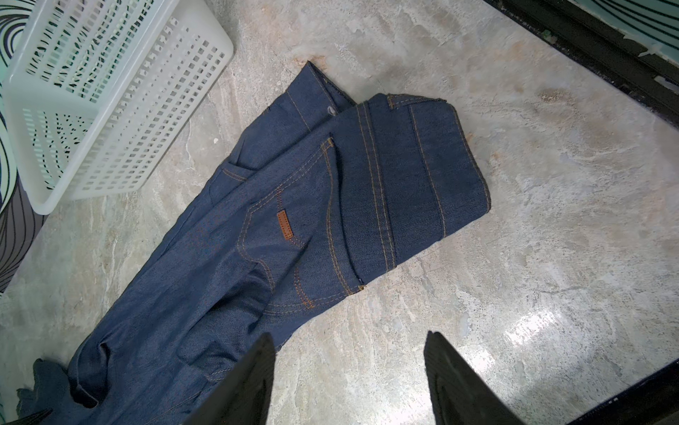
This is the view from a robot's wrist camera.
### How close are the fingertips to the trousers seen at (343, 183), distance-wise, in millimeters? Use a full sentence.
The trousers seen at (343, 183) sits 173 mm from the gripper's fingertips.

